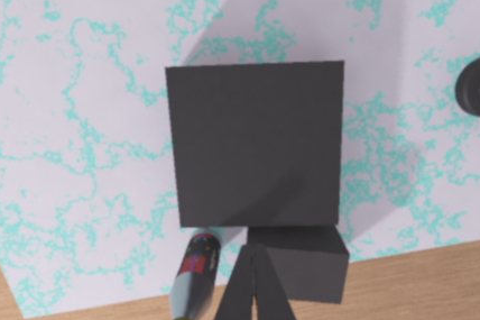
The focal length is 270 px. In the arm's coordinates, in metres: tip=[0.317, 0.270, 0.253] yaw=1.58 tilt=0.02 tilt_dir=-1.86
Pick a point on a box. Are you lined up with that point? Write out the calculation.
Box: pixel (257, 143)
Going straight down, the gripper lands at: (253, 147)
Error right in the image ~ 0.005 m
Error up in the image ~ 0.006 m
Image right, in the arm's axes = (cos(yaw), sin(yaw)) = (cos(1.58), sin(1.58)) = (-0.009, 1.000)
Image up, in the arm's axes = (-sin(yaw), cos(yaw)) = (-1.000, -0.009)
Move = error right * image right + error up * image up = 0.005 * (-0.009, 1.000) + 0.006 * (-1.000, -0.009) = (-0.006, 0.005) m
Goal = tip + move = (0.317, 0.270) + (-0.006, 0.005) = (0.311, 0.275) m
Distance to move = sqrt((-0.006)**2 + 0.005**2) = 0.008 m
Lined up (within 0.02 m)? 0.008 < 0.02, so yes
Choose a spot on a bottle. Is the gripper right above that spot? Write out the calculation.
Bottle: pixel (193, 286)
Going straight down, the gripper lands at: (253, 147)
Error right in the image ~ -0.078 m
Error up in the image ~ -0.164 m
Image right, in the arm's axes = (cos(yaw), sin(yaw)) = (cos(1.58), sin(1.58)) = (-0.009, 1.000)
Image up, in the arm's axes = (-sin(yaw), cos(yaw)) = (-1.000, -0.009)
Move = error right * image right + error up * image up = -0.078 * (-0.009, 1.000) + (-0.164) * (-1.000, -0.009) = (0.165, -0.077) m
Goal = tip + move = (0.317, 0.270) + (0.165, -0.077) = (0.482, 0.193) m
Distance to move = sqrt(0.165**2 + (-0.077)**2) = 0.182 m
Lined up (within 0.02 m)? 0.182 >= 0.02, so no
